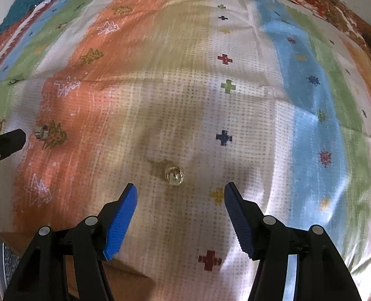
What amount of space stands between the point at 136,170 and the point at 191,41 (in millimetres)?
184

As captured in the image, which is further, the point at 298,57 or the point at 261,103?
the point at 298,57

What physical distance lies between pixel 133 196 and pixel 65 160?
0.339 feet

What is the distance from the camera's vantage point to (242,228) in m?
0.083

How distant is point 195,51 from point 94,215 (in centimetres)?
22.1

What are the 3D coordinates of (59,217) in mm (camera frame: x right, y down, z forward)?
(-130, 71, 135)

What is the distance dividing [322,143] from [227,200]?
0.530 ft

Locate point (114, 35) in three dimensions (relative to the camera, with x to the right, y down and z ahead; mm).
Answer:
(-110, -178, 210)

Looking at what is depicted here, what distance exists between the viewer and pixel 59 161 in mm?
152

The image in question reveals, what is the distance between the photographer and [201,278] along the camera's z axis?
12.2 cm

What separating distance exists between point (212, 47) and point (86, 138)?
0.193 m

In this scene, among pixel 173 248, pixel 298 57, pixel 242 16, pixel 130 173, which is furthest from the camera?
pixel 242 16

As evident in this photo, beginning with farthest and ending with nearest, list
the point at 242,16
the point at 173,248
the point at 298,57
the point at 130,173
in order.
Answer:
the point at 242,16 → the point at 298,57 → the point at 130,173 → the point at 173,248

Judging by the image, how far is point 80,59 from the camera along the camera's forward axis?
195mm

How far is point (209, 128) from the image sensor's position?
6.66 inches

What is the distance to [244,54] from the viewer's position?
203mm

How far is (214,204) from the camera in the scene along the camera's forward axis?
0.482ft

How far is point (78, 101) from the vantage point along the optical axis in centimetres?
17.0

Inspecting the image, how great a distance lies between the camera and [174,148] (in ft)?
0.537

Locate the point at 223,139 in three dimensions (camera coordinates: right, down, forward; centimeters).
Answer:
(3.7, -1.0, 16.6)

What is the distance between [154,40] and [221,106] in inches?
5.42

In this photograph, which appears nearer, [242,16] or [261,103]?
[261,103]
